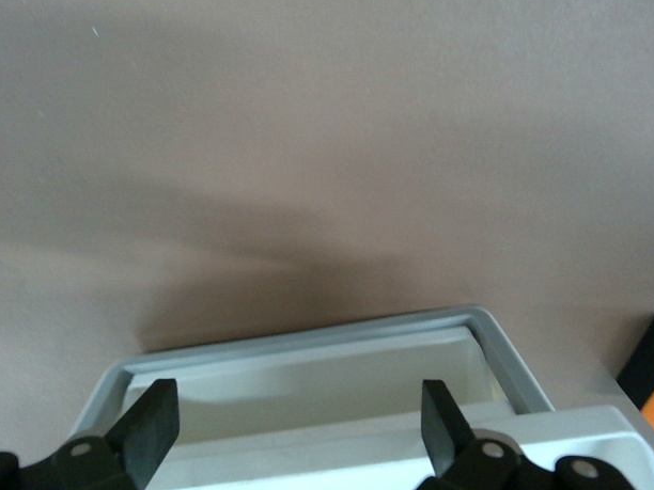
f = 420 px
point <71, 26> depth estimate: 8.4 inches
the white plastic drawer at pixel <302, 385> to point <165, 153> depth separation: 2.5 inches
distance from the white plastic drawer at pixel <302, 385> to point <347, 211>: 5.4 inches
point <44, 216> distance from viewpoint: 10.4 inches
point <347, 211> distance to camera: 10.6 inches
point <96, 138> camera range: 9.5 inches
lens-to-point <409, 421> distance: 9.2 inches
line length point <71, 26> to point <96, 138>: 2.3 inches
